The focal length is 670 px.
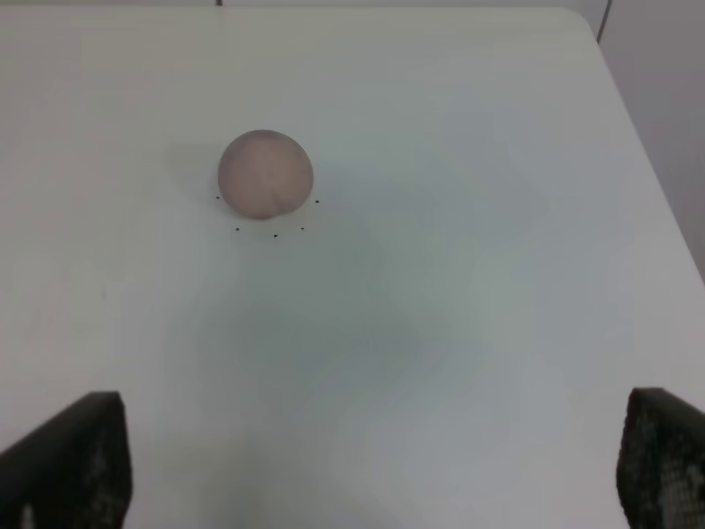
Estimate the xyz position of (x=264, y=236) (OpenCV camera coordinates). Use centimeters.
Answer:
(-6.2, -2.0, 46.0)

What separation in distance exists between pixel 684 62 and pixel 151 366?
61.6 cm

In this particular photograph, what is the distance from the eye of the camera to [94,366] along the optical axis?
38.9 centimetres

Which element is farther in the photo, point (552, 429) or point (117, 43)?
point (117, 43)

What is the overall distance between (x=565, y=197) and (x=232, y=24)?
0.362m

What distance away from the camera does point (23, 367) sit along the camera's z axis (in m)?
0.388

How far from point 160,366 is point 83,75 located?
32.2 centimetres

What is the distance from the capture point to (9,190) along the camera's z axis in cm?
48.8

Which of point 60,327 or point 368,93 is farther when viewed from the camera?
point 368,93

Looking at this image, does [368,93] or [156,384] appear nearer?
[156,384]

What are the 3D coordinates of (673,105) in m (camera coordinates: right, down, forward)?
(0.347, -0.174, 0.739)

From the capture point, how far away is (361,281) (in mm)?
434

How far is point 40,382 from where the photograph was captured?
0.381 m

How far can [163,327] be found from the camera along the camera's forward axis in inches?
16.03

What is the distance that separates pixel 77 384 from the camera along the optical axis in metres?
0.381

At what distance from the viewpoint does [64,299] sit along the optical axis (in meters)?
0.422

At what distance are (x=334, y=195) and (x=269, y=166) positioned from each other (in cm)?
7.2

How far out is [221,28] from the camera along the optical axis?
644 millimetres

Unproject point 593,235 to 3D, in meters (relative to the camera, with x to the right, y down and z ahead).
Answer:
(0.164, -0.021, 0.465)

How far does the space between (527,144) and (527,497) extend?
11.33 inches

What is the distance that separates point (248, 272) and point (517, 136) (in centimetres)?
24.7
